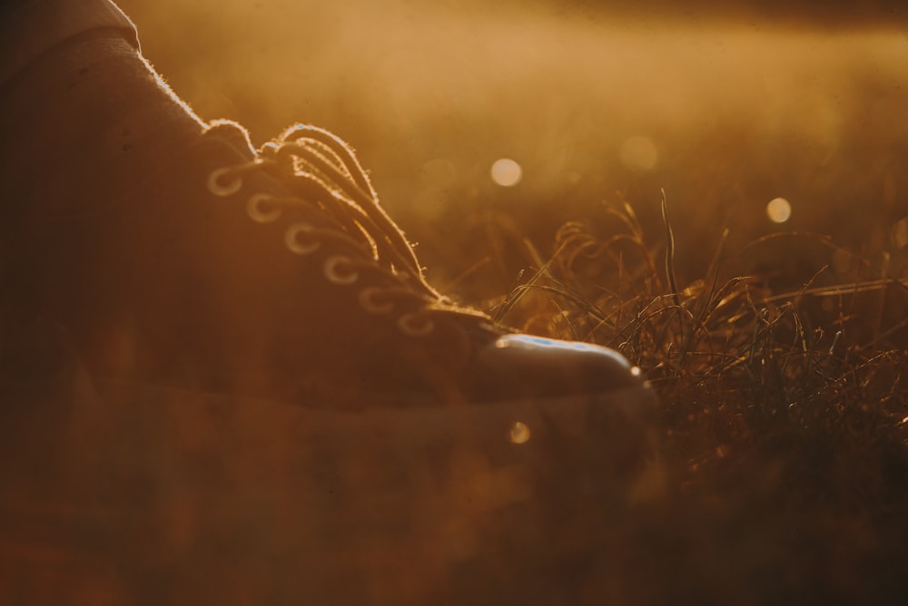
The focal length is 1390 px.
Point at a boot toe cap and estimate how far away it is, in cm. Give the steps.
Location: (550, 367)
Endpoints: (474, 366), (639, 373)
Apparent span = √((639 - 474)² + (373 - 366)²) = 165 px
Actual span ≈ 6.2 cm
Depth = focal length × actual span / apparent span = 1390 × 6.2 / 165 = 52.2 cm
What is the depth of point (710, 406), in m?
0.591
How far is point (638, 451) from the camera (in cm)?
50.6
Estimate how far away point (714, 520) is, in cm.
49.9
